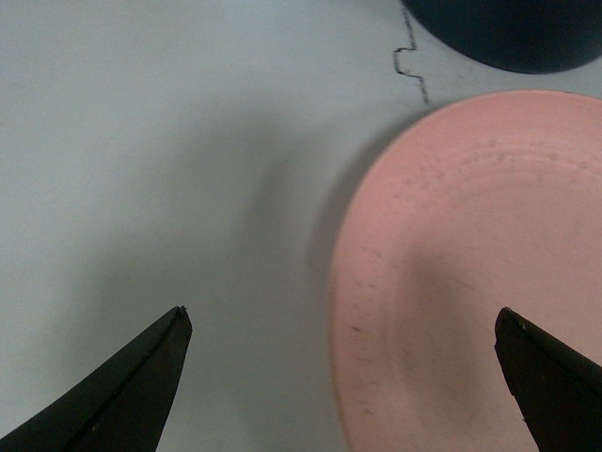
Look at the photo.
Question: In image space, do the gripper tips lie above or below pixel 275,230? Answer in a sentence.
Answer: The gripper tips appear below pixel 275,230 in the frame.

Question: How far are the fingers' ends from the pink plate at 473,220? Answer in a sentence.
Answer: From the end effector fingertips to the pink plate at 473,220 it is 11.2 cm.

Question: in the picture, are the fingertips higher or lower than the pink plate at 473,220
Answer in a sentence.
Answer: In the picture, the fingertips appear lower than the pink plate at 473,220.

